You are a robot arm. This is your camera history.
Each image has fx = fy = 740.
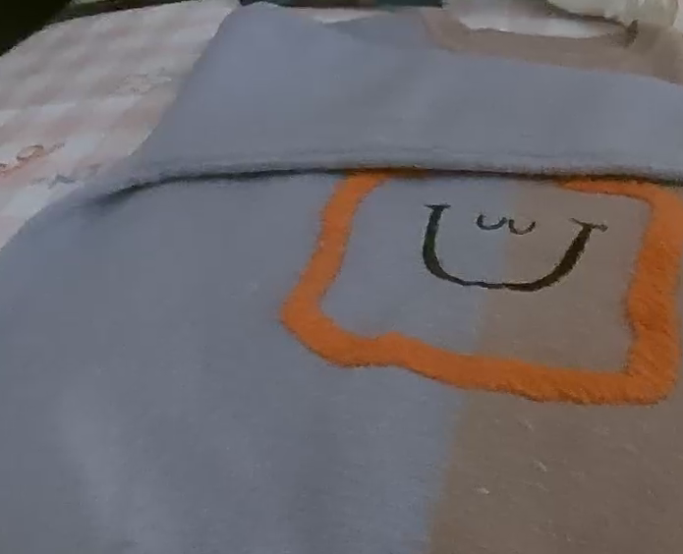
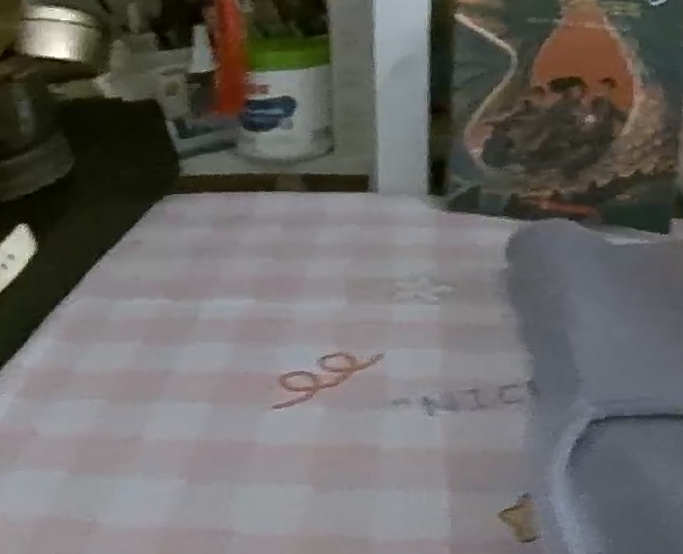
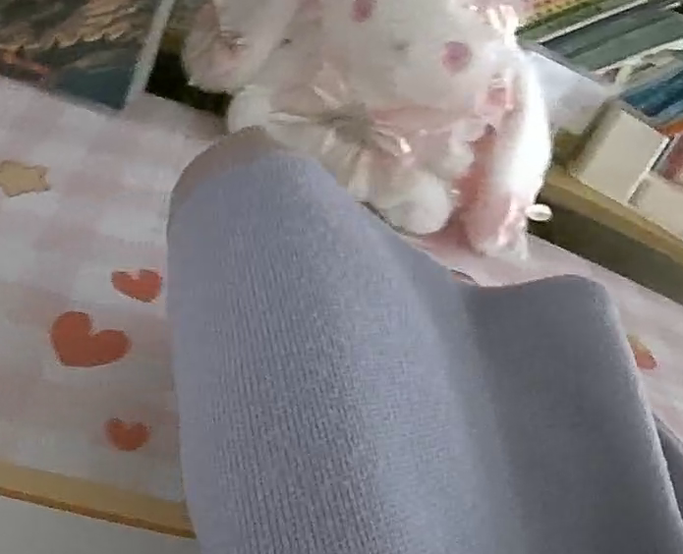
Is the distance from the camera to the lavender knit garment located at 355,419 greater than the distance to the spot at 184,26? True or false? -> false
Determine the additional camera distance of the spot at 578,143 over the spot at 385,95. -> 15.7 centimetres
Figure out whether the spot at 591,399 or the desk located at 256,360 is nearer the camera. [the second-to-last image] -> the spot at 591,399
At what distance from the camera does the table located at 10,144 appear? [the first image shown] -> 41.9 centimetres
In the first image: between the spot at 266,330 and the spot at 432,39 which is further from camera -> the spot at 432,39
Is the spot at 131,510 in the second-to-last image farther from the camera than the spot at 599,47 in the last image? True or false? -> false
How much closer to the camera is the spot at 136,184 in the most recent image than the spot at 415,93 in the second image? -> 12.7 centimetres
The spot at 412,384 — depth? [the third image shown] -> 15.1 centimetres
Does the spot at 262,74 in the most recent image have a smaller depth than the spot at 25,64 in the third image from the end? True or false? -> true
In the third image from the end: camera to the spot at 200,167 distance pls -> 32.1 centimetres
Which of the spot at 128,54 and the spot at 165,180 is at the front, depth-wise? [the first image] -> the spot at 165,180
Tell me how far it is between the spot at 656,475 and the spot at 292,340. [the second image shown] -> 18.9 centimetres
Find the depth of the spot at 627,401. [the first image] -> 20.0 centimetres
